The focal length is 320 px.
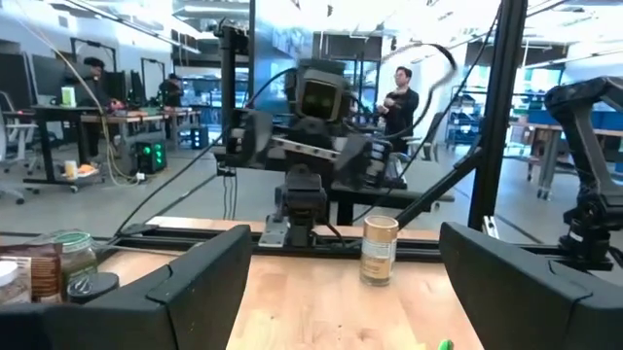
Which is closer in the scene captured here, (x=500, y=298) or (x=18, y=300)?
(x=500, y=298)

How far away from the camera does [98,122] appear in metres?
3.750

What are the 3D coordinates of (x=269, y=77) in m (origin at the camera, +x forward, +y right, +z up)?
(1.028, -0.146, 0.330)

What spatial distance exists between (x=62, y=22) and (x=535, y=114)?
668.3 cm

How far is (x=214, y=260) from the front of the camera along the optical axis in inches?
3.05

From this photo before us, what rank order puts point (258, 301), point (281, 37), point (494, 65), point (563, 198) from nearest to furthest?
point (258, 301)
point (494, 65)
point (281, 37)
point (563, 198)

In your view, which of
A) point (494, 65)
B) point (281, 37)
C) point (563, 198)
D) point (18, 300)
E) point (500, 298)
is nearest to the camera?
point (500, 298)

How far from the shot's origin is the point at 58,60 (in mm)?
3482

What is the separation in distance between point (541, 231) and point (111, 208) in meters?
4.189

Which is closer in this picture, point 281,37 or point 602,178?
point 602,178

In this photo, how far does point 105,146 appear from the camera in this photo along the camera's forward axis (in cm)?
398.8

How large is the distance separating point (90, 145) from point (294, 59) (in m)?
3.791

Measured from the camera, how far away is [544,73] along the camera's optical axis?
4.993 metres

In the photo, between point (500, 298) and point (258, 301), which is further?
point (258, 301)

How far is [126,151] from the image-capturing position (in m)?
4.074

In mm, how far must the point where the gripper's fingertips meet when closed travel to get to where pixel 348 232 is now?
669

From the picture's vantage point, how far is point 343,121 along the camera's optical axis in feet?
1.183

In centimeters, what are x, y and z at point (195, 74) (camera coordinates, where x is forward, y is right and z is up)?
(522.1, -197.6, 173.0)

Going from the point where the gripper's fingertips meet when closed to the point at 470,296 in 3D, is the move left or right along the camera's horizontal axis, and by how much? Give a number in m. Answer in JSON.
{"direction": "right", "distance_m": 0.035}

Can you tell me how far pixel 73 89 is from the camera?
3482 millimetres

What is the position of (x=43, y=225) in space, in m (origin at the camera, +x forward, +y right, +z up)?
(2.692, -2.337, -0.405)

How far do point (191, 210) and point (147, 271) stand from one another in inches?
110.25

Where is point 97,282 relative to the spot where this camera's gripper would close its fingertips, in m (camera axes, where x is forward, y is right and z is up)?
(0.211, -0.232, -0.088)

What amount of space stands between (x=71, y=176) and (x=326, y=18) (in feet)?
13.183

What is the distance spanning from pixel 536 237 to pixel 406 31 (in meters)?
3.508

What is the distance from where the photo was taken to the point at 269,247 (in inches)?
25.14

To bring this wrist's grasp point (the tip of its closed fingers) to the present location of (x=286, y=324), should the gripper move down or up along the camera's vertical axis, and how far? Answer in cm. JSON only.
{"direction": "down", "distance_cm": 18.7}
